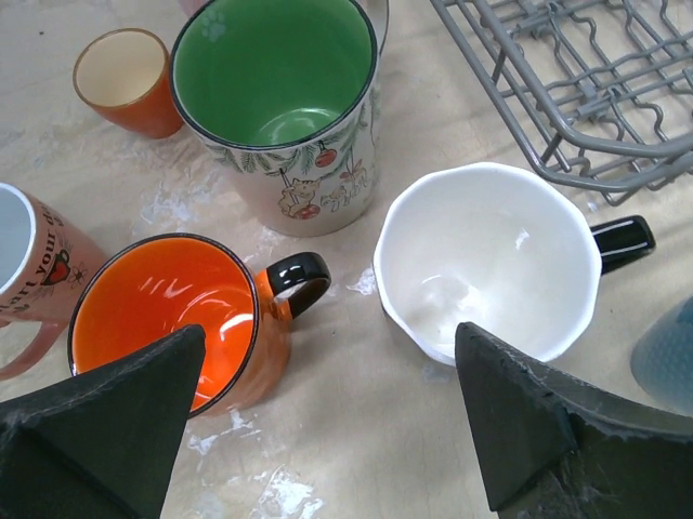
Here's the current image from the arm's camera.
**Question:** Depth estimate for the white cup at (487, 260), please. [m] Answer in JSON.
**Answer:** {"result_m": 0.195}

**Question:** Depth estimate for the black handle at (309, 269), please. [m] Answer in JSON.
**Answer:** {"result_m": 0.206}

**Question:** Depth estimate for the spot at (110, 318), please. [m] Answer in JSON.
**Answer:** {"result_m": 0.209}

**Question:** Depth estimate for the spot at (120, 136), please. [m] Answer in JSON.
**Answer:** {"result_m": 0.325}

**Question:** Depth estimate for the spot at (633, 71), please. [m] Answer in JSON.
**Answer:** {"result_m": 0.301}

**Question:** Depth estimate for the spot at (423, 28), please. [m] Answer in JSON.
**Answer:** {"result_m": 0.332}

